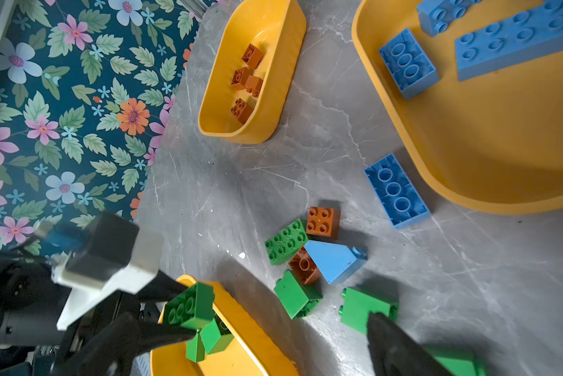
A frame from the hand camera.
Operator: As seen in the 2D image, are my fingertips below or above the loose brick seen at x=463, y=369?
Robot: Above
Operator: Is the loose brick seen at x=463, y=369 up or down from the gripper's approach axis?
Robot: Down
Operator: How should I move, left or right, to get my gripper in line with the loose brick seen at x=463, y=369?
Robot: Right
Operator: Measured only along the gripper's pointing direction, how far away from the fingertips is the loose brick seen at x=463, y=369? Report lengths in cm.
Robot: 3cm
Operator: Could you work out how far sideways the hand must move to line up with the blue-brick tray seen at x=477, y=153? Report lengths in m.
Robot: 0.20m to the right
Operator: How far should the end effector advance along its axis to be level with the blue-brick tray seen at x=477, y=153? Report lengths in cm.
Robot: 13cm
